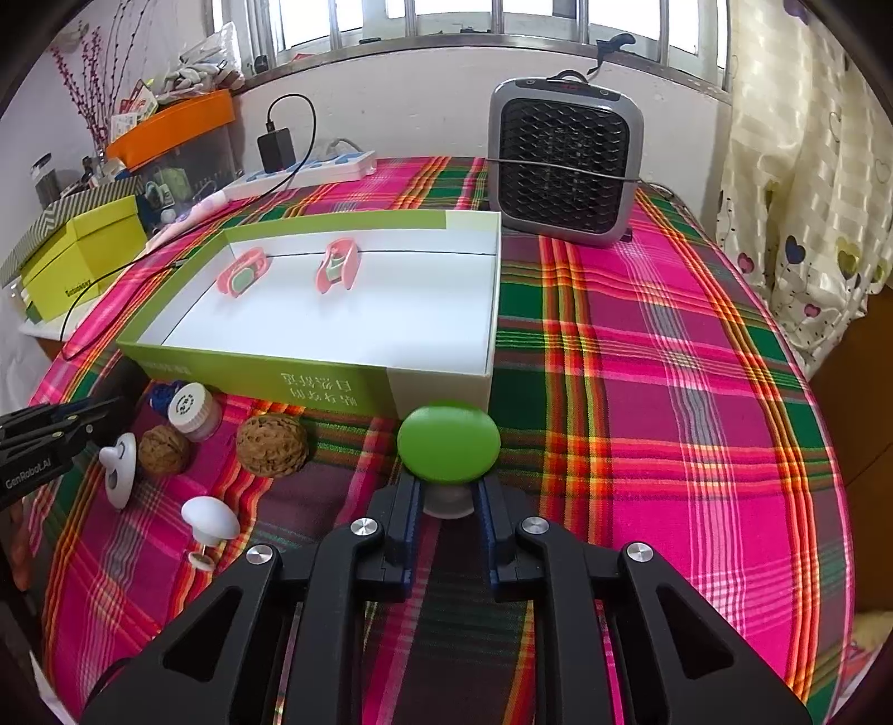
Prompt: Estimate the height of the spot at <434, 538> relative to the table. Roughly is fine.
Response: About 0 millimetres.

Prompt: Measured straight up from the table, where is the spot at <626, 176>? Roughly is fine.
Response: About 70 millimetres.

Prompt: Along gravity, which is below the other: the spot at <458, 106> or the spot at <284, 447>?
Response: The spot at <284, 447>.

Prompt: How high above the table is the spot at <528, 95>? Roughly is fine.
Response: About 117 millimetres.

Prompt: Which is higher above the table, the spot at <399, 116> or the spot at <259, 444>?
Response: The spot at <399, 116>.

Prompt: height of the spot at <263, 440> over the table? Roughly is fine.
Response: About 25 millimetres.

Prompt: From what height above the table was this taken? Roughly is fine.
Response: About 127 millimetres.

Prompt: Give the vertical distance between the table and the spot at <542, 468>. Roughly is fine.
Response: About 0 millimetres.

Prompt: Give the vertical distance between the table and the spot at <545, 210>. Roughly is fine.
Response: About 29 millimetres.

